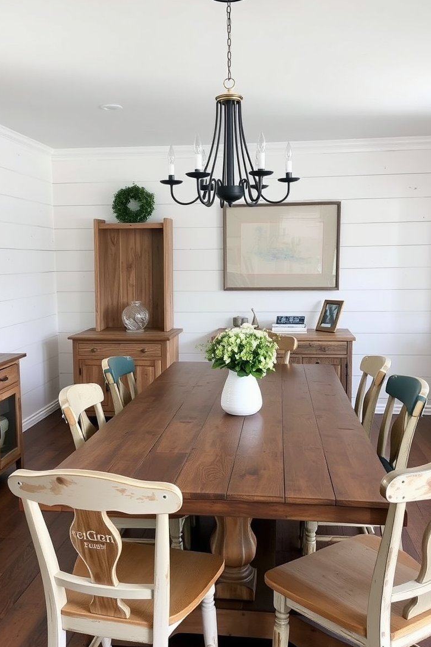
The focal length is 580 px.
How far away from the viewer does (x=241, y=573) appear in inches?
87.5

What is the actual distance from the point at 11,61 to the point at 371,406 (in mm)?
2534

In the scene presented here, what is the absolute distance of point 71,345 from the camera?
222 inches

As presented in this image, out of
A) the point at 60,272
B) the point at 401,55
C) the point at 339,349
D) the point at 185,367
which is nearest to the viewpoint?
the point at 401,55

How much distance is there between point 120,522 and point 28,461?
2.14m

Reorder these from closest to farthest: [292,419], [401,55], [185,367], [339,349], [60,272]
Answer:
[292,419] → [401,55] → [185,367] → [339,349] → [60,272]

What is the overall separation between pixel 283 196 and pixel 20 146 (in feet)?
7.58

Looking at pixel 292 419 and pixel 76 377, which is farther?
pixel 76 377

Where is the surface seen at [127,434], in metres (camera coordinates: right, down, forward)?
(-0.34, 0.43, 2.24)

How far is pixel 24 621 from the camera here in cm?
231

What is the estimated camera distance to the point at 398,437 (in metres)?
2.45

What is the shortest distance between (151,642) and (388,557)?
68 centimetres

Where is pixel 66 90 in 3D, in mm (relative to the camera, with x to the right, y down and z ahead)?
(-900, -1402, 3561)

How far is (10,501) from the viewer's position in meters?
3.47

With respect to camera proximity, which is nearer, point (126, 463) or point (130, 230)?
point (126, 463)

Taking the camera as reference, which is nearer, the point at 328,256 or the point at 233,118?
the point at 233,118

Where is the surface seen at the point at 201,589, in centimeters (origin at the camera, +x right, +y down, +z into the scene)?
(-4, 80, 172)

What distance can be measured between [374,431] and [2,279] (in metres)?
3.28

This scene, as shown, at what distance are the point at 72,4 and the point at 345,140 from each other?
3200 millimetres

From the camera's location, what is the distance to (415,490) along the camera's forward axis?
1.41 m

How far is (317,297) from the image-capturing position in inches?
209

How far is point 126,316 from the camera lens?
521cm

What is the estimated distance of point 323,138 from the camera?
16.6 ft
